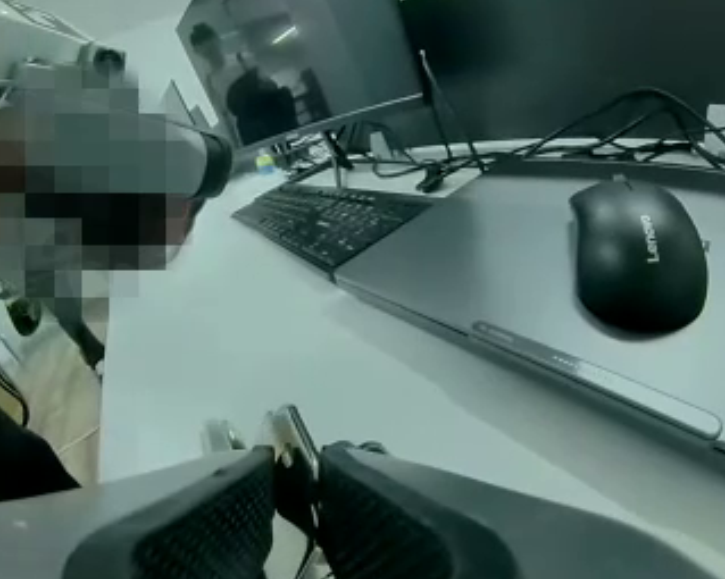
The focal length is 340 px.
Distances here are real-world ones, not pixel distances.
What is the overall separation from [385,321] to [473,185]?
0.594ft

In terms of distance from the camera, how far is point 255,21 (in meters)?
0.475

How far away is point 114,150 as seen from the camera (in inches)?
3.90

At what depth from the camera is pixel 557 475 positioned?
121 mm

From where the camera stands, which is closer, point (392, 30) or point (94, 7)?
point (392, 30)

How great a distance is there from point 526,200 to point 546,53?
9.81 inches

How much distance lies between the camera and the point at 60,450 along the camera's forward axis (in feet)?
4.138

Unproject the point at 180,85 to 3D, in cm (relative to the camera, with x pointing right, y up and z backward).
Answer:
(-189.0, 224.5, -302.5)

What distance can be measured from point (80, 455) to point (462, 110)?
77.66 inches

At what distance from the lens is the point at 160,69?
2.864m

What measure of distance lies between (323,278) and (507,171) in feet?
0.692

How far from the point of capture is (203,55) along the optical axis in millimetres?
644

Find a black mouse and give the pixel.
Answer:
[639,255]

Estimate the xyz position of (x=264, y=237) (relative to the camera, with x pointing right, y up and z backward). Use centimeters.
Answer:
(-12.9, 7.0, -44.0)

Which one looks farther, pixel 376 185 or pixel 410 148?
pixel 410 148

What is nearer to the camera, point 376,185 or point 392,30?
point 392,30

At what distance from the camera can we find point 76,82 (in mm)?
125

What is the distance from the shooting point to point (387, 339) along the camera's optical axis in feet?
0.705

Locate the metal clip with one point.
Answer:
(292, 443)
